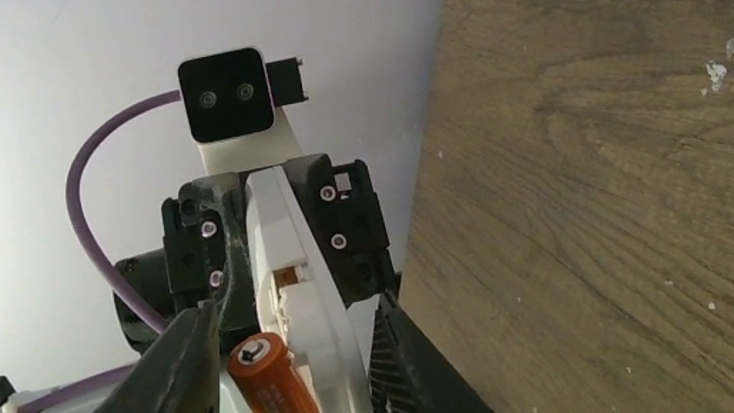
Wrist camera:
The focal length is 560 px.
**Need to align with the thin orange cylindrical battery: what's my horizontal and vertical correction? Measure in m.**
left by 0.004 meters, down by 0.004 meters

